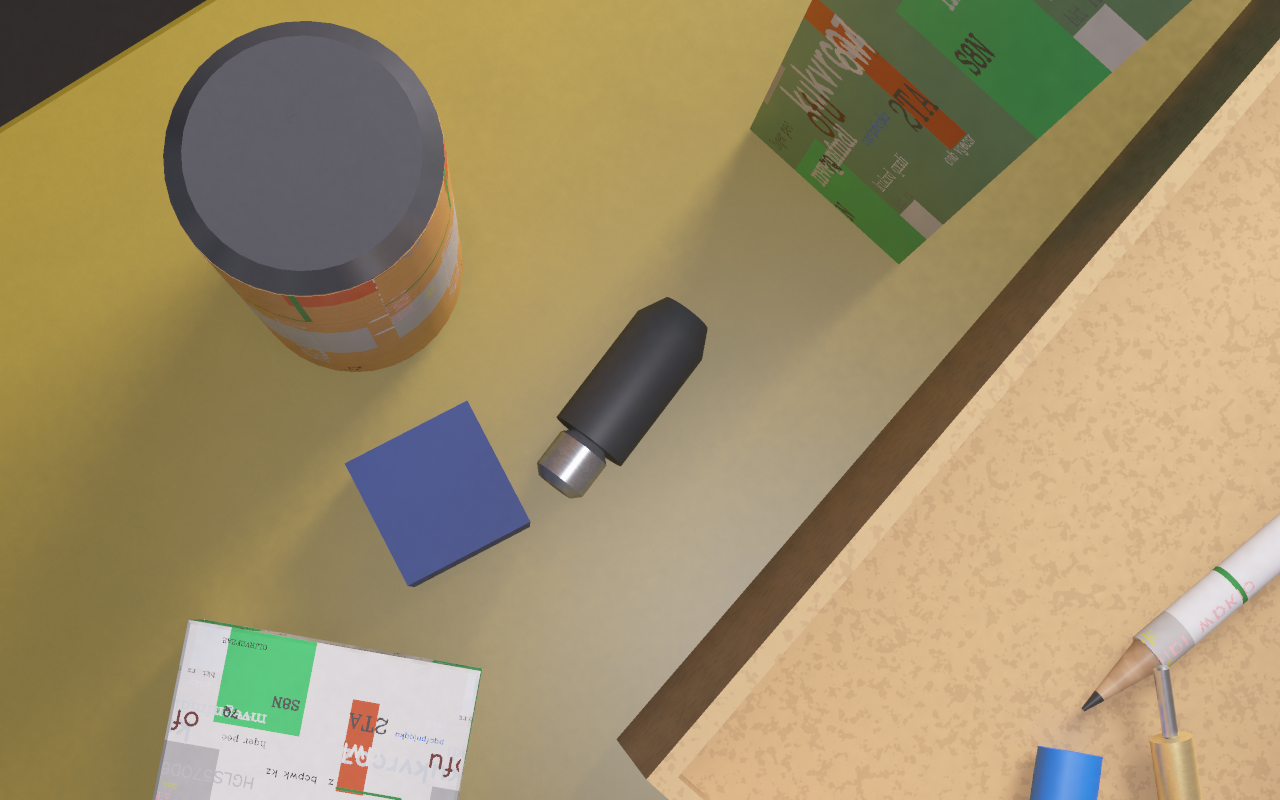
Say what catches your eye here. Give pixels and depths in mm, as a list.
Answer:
- block [438,494]: 480 mm
- plug [624,395]: 497 mm

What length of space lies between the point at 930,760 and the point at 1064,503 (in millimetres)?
73

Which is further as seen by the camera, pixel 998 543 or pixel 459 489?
pixel 998 543

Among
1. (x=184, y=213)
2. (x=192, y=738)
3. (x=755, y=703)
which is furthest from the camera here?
(x=755, y=703)

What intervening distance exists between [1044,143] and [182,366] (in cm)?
22.8

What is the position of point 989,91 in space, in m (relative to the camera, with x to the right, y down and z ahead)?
(0.065, -0.058, 0.383)

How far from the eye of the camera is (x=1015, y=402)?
0.520 meters

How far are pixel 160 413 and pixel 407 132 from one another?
0.156 meters

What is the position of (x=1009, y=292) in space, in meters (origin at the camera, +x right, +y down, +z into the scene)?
(0.091, -0.026, 0.504)

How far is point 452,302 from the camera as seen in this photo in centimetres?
50.2

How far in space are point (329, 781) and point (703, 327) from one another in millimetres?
141

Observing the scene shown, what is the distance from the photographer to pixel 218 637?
479 millimetres

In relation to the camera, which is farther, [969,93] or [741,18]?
[741,18]

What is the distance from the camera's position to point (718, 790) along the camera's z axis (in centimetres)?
50.6

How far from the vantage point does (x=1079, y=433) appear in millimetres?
520

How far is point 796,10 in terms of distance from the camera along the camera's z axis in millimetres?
530

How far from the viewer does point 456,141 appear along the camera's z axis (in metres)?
0.522

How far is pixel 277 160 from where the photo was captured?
38.3cm
